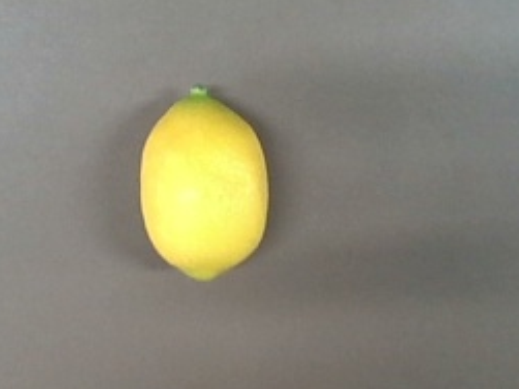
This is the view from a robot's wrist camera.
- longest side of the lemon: 95 mm
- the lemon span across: 60 mm
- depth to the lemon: 372 mm
